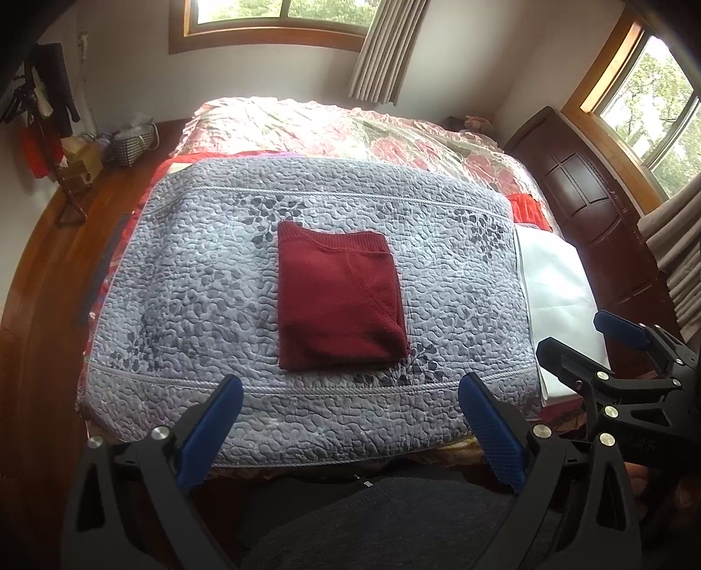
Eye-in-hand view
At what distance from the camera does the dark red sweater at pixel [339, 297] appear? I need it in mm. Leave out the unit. 552
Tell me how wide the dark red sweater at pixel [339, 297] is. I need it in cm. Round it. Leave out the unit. 26
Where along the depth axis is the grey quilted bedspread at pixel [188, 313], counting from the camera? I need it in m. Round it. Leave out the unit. 0.46
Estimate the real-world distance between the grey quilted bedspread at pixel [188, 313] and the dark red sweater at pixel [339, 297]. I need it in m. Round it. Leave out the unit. 0.31
